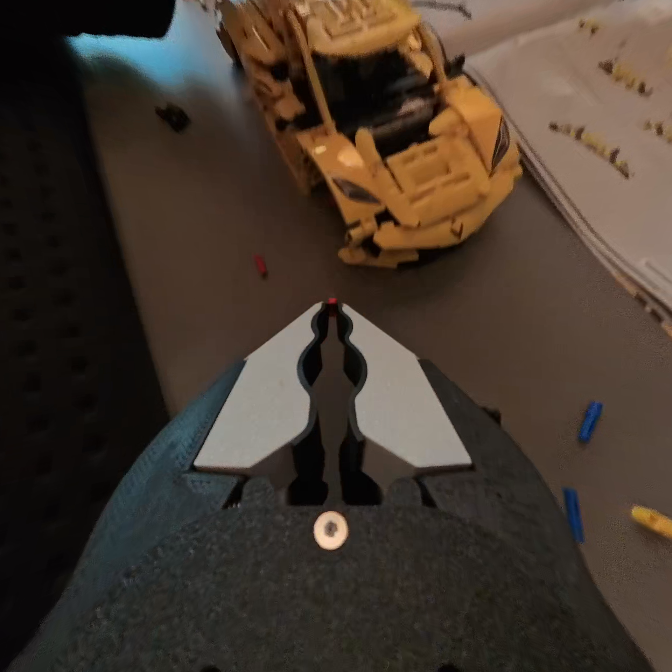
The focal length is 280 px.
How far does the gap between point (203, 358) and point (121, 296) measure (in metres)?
0.064

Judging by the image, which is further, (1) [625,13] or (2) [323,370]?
(1) [625,13]

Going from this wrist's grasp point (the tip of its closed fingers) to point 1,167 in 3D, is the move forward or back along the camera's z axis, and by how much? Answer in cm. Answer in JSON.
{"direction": "forward", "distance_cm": 3.8}

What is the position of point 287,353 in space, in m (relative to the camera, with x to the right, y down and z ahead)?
(-0.017, 0.006, 0.099)

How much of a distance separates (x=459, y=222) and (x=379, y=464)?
15.1 centimetres

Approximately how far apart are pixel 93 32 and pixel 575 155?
1.315 feet

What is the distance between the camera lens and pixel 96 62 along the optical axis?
0.254m

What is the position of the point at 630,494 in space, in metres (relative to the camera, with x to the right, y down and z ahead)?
(0.155, 0.083, 0.148)

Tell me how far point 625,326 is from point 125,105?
1.344 feet

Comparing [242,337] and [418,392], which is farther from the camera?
[242,337]

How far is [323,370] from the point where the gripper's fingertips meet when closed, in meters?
0.040

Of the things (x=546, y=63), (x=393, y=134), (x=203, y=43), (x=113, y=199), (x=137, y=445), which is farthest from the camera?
(x=203, y=43)

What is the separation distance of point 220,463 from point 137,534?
18mm

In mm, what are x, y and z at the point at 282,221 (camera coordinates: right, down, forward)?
(-38, -82, 203)

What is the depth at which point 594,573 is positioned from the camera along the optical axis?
13.8cm

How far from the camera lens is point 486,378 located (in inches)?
6.60

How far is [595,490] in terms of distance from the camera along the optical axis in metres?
0.149

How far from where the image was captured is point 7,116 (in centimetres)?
20.6

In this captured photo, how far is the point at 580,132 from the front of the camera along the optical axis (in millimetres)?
217

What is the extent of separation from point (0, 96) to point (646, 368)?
18.98 inches

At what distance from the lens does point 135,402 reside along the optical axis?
14.9cm

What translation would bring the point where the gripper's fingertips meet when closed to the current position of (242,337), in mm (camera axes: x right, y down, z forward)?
(-58, 16, 24)

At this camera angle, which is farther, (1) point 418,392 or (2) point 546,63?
(2) point 546,63

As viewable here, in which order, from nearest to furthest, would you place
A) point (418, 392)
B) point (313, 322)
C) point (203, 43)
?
point (418, 392), point (313, 322), point (203, 43)

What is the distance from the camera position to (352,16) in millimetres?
164

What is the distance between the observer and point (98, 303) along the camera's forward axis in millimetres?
165

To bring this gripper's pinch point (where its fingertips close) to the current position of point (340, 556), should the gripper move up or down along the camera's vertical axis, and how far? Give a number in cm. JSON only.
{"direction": "down", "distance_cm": 5.2}
